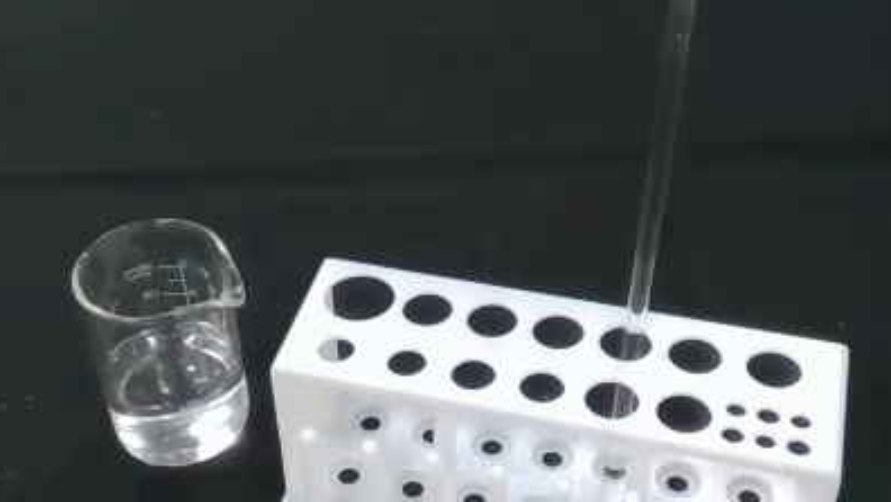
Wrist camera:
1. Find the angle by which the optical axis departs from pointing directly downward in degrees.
48 degrees.
